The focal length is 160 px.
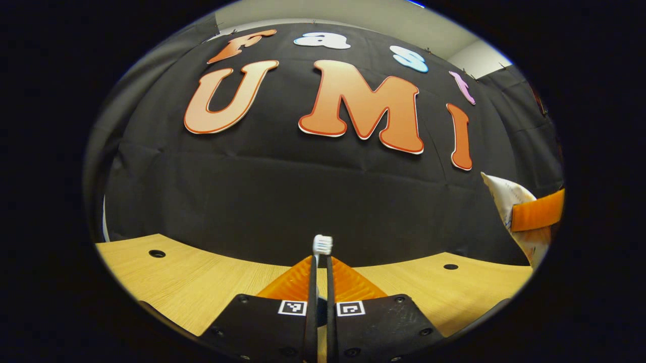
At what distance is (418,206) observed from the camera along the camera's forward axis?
472 mm

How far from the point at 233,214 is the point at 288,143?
0.866 feet

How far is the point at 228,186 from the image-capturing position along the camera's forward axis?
0.39 meters

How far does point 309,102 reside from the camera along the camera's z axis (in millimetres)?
400

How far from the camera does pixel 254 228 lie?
0.40m

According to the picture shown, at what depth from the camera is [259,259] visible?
0.40m

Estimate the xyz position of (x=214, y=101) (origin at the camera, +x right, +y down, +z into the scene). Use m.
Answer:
(-0.351, -0.317, 0.355)

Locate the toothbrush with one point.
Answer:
(321, 245)

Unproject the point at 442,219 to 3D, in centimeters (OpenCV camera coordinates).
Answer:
(46.0, 13.7, 49.3)

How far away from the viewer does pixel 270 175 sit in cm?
40.1

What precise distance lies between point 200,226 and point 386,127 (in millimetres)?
665

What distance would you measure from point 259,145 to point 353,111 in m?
0.29

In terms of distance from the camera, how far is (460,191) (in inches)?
19.87

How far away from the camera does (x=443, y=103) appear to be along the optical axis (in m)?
0.47

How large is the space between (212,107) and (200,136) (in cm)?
11.3
